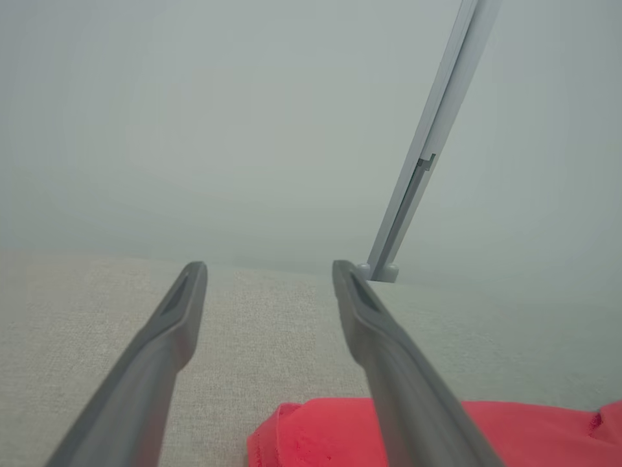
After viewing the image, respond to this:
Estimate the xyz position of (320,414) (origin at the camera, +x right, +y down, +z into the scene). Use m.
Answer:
(0.006, 0.117, 0.200)

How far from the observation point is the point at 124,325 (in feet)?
0.829

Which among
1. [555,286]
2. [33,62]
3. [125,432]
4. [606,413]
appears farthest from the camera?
[555,286]

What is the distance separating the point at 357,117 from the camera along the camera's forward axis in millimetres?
601

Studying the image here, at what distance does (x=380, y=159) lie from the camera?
64.6 centimetres

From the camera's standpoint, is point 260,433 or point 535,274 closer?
point 260,433

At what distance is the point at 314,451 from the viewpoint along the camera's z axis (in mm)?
184

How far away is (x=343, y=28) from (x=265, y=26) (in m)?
0.128

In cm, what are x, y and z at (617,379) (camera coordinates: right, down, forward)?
(34.3, 16.3, 36.5)

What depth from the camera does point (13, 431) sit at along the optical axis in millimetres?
158

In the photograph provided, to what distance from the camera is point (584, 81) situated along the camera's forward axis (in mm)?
666

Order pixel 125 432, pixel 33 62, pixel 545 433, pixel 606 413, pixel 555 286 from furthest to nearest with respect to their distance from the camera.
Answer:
pixel 555 286 → pixel 33 62 → pixel 606 413 → pixel 545 433 → pixel 125 432

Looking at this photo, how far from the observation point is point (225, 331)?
10.84 inches

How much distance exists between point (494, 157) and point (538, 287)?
0.428 meters

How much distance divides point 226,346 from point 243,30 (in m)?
0.484

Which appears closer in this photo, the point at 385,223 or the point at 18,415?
the point at 18,415

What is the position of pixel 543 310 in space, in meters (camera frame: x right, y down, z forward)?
(0.337, 0.112, 0.483)

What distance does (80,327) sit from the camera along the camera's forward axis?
0.240 meters

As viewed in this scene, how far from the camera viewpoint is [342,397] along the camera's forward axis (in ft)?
0.790

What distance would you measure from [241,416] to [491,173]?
71.4 centimetres

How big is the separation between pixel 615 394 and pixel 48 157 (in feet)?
2.767

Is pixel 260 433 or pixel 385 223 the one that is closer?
pixel 260 433

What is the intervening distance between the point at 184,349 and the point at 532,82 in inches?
31.40
